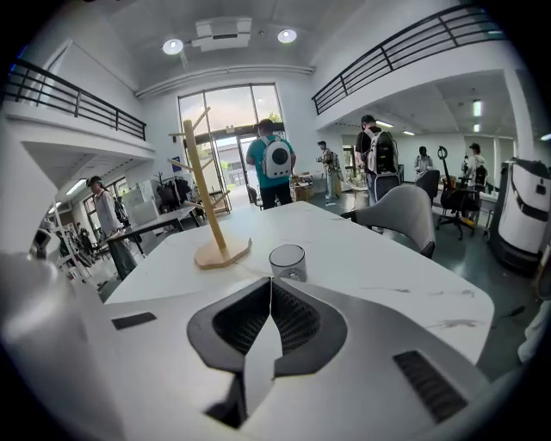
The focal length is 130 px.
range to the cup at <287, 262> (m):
0.18
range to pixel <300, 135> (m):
3.86
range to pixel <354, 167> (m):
4.51
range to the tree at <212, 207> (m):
0.30
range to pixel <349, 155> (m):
4.34
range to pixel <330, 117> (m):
3.32
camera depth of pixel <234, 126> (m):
3.60
